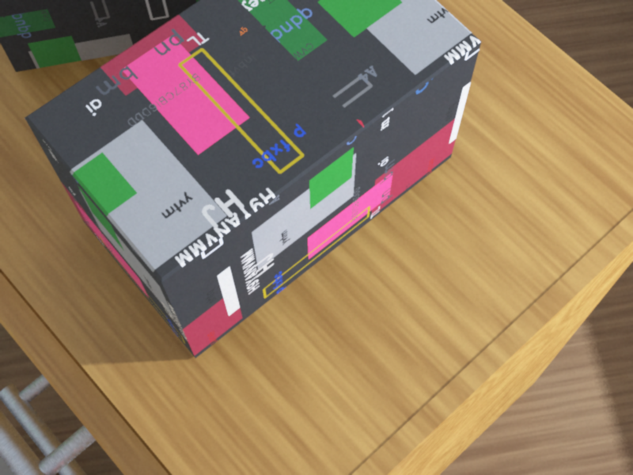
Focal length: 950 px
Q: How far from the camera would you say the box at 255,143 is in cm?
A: 26.8 cm.
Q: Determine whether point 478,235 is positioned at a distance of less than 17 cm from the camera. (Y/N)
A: N.
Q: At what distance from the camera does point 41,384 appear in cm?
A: 54.0 cm.
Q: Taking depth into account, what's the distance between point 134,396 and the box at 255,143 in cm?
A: 10.2 cm.
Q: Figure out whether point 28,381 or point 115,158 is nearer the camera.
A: Point 115,158.
